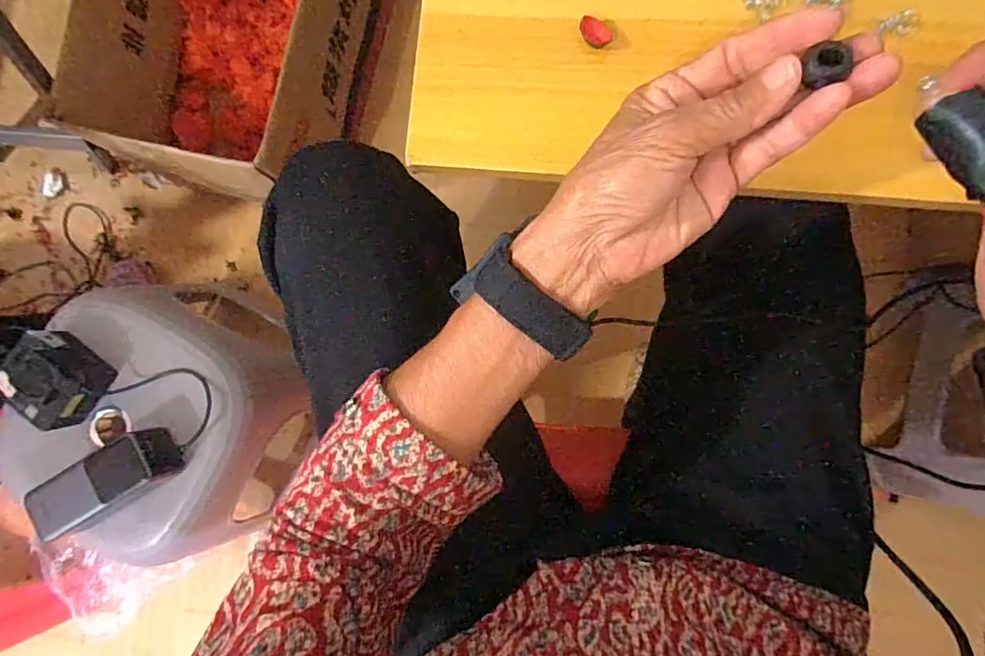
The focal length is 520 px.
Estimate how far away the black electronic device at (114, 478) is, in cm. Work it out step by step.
Opposite edges: (32, 524), (173, 439)
Real size ≈ 16.2 cm
Apparent size = √((173 - 32)² + (524 - 439)²) = 165 px
Distance = focal length × real size / apparent size = 520 × 16.2 / 165 = 51.1 cm
